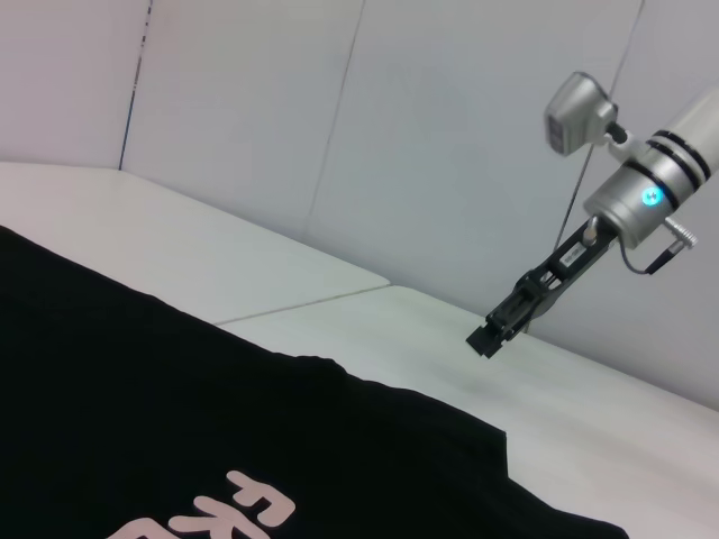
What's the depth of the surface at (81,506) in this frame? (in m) 0.342
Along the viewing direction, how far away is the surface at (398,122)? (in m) 0.927
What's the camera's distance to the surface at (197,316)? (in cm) 63.1
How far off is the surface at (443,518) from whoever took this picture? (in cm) 41.5
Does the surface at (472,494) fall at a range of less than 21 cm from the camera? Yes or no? no
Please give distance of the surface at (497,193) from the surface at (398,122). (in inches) 6.5
